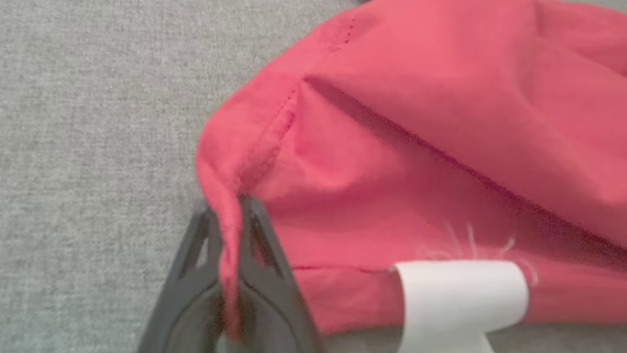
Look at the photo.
the point at [444, 219] observed depth:
123 mm
camera depth of the point at [43, 50]:
133 mm
the point at [214, 270] vs the point at [123, 253] nearer camera:
the point at [214, 270]
nearer item, the point at [246, 289] vs the point at [593, 300]:
the point at [246, 289]
